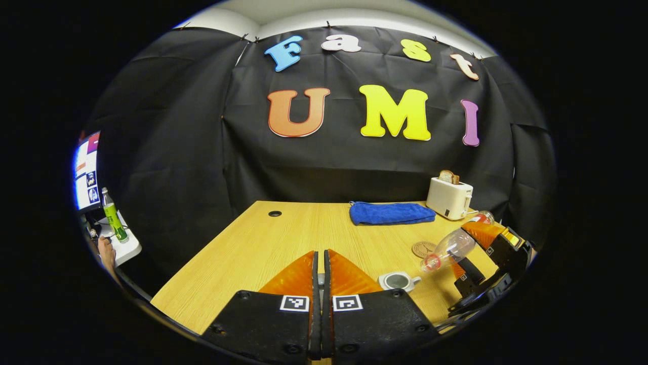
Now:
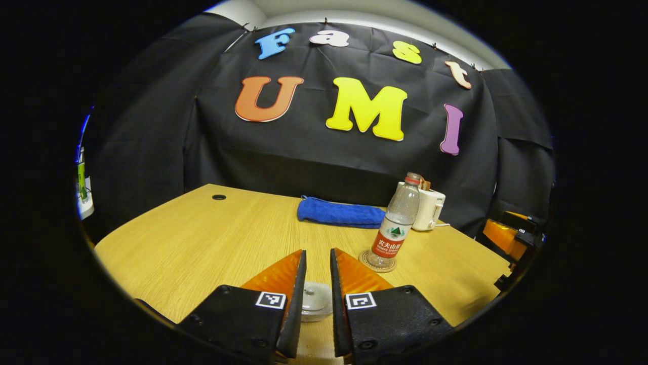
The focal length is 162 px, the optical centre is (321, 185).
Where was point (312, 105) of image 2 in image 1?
[344, 115]
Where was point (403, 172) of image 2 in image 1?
[434, 169]
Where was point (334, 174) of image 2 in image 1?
[376, 178]
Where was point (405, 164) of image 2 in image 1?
[435, 161]
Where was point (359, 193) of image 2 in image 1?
[399, 193]
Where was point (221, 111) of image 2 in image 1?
[255, 130]
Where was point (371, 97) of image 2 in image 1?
[397, 102]
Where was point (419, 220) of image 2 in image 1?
[453, 211]
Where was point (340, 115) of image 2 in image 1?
[373, 123]
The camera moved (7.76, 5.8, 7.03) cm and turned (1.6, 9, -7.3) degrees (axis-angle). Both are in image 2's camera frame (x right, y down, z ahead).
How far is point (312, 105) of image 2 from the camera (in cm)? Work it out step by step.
Same point in image 1: (344, 115)
Lens distortion: too large to triangulate
Depth by eye ≈ 60.0 cm
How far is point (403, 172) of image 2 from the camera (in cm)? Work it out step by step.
Same point in image 1: (434, 169)
Lens distortion: too large to triangulate
Depth by eye ≈ 63.7 cm
